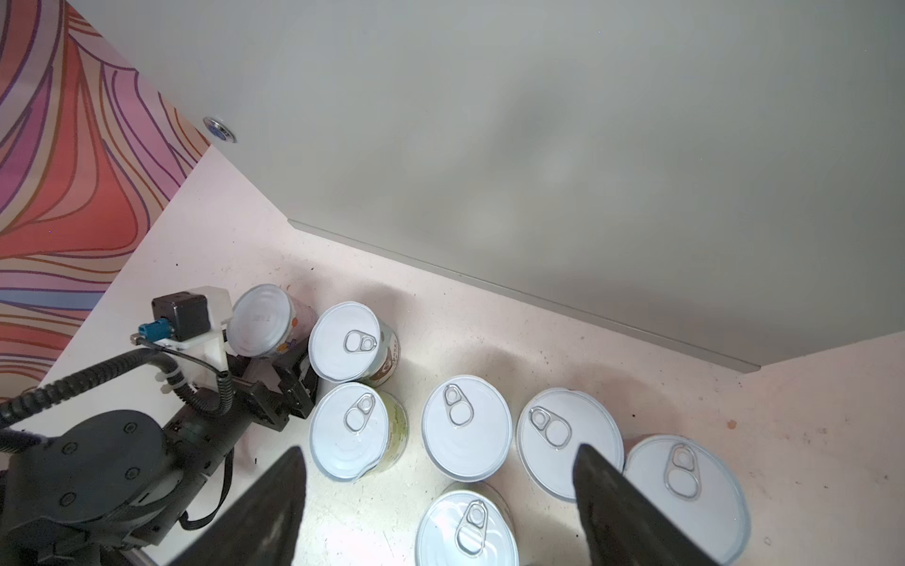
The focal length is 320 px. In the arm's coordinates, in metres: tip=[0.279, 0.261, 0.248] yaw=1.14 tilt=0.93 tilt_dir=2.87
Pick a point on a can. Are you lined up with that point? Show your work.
Can: pixel (563, 419)
Going straight down, the gripper lands at: (477, 452)
Gap right in the image ~ 0.068 m
Gap up in the image ~ 0.021 m
Image right, in the arm's axes = (cos(yaw), sin(yaw)) = (cos(1.14), sin(1.14)) = (0.418, 0.909)
Image up, in the arm's axes = (-sin(yaw), cos(yaw)) = (-0.909, 0.418)
Move = gap right * image right + gap up * image up = 0.068 * (0.418, 0.909) + 0.021 * (-0.909, 0.418) = (0.009, 0.071) m
Target = tip + move = (0.279, 0.261) + (0.009, 0.071) = (0.288, 0.332) m
Length of the move = sqrt(0.009**2 + 0.071**2) = 0.072 m
Lined up (within 0.02 m)? 0.072 >= 0.02, so no
